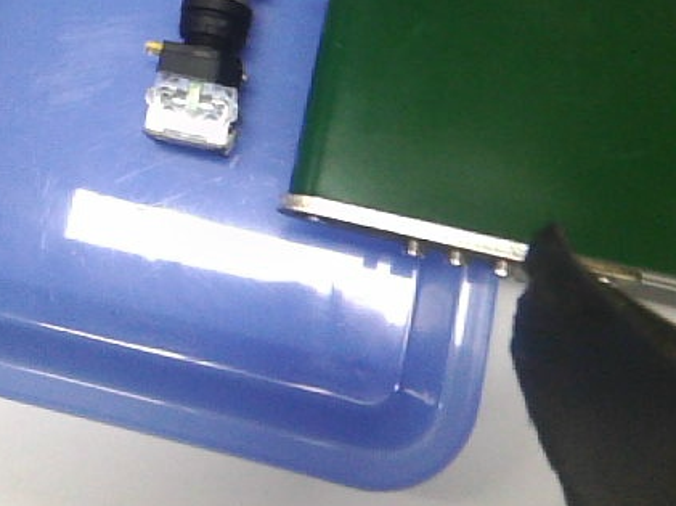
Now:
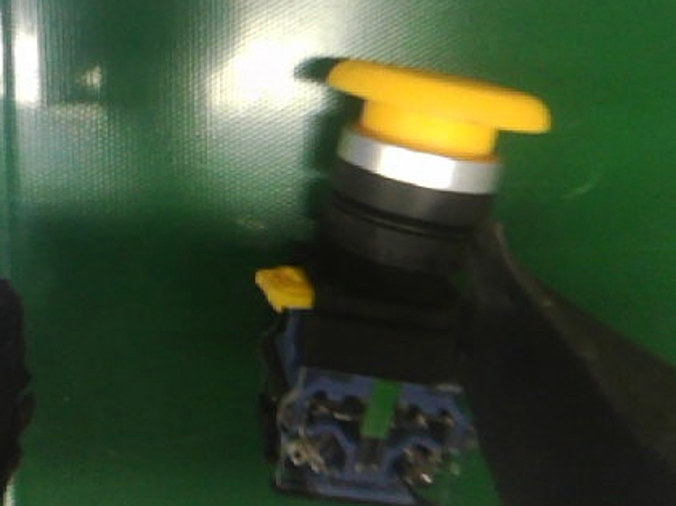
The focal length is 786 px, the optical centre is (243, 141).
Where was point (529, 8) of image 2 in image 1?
out of view
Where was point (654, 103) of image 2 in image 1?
out of view
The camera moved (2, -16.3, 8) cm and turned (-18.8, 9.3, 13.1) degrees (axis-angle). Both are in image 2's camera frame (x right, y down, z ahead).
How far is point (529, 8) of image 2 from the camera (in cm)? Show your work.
Same point in image 1: out of view, so can't triangulate
Depth ≈ 16.4 cm
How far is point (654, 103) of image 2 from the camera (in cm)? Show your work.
Same point in image 1: out of view, so can't triangulate
Depth ≈ 16.9 cm
